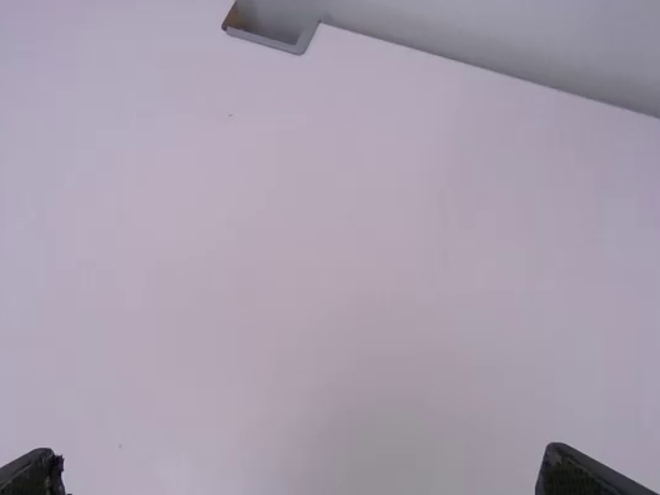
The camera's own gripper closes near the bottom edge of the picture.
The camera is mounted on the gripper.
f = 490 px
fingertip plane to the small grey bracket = 33.2 cm
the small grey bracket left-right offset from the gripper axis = left 4.6 cm
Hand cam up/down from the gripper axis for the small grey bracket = up
